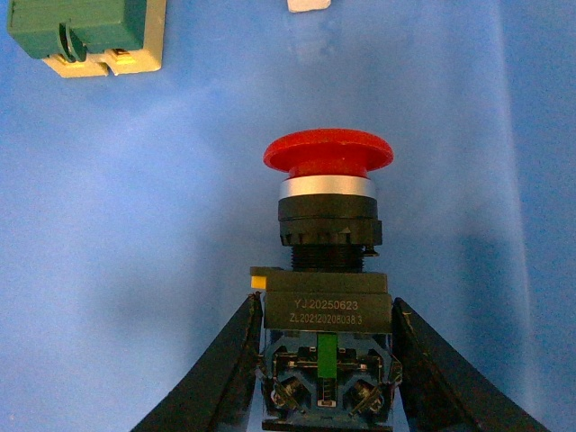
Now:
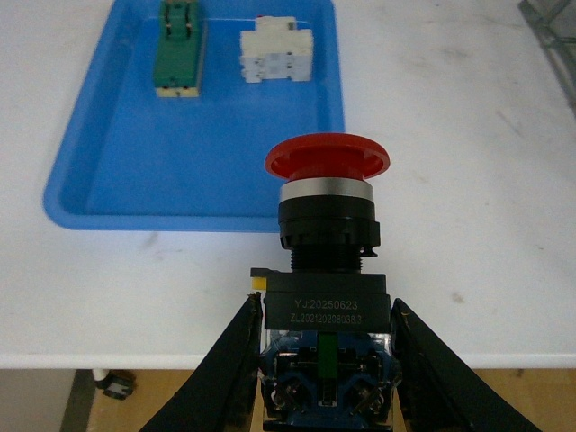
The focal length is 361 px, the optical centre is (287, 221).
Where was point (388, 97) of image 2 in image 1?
out of view
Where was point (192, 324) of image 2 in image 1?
out of view
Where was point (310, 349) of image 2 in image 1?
moved
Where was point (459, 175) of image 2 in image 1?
out of view
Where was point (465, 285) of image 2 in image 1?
out of view
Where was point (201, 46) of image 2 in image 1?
out of view
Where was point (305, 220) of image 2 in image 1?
moved
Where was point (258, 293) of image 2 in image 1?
on the gripper
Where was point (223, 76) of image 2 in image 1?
out of view
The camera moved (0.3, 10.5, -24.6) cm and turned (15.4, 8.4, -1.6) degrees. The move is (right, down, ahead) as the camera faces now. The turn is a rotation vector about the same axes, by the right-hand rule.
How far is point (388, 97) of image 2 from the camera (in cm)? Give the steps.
Same point in image 1: out of view, so can't triangulate
Depth by eye ≈ 41.7 cm
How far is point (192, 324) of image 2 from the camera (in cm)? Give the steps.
Same point in image 1: out of view, so can't triangulate
Depth by eye ≈ 29.6 cm
